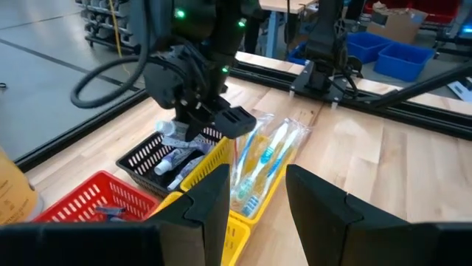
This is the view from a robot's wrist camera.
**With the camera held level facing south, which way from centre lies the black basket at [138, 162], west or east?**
east

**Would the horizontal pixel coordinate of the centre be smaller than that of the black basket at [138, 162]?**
no

